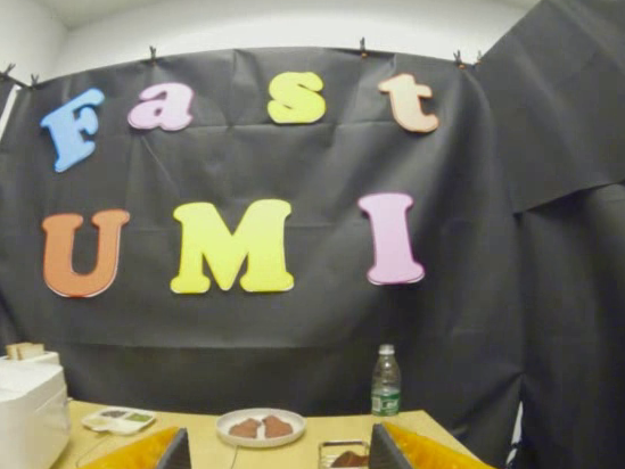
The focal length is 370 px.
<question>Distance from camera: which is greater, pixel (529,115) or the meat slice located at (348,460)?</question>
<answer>My answer is pixel (529,115).</answer>
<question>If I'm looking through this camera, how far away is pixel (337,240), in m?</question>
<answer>About 1.073 m from the camera.</answer>
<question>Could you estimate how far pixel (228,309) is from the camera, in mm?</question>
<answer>999 mm.</answer>
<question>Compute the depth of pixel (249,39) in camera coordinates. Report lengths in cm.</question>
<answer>Approximately 129.8 cm.</answer>
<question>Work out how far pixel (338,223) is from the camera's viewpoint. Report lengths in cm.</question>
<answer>Somewhere near 109.1 cm.</answer>
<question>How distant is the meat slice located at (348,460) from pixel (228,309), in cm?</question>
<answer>It comes to 67.7 cm.</answer>
